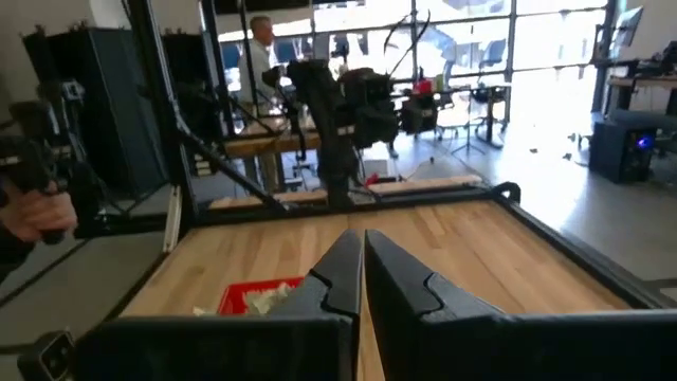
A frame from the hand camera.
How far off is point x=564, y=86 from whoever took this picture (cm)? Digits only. 401
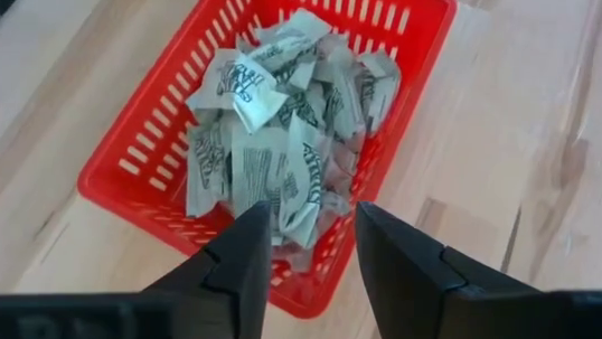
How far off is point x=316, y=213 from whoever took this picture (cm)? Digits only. 14
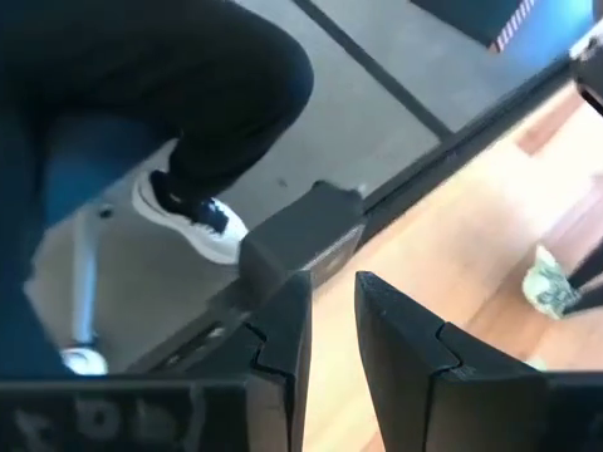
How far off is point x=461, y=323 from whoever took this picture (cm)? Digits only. 21
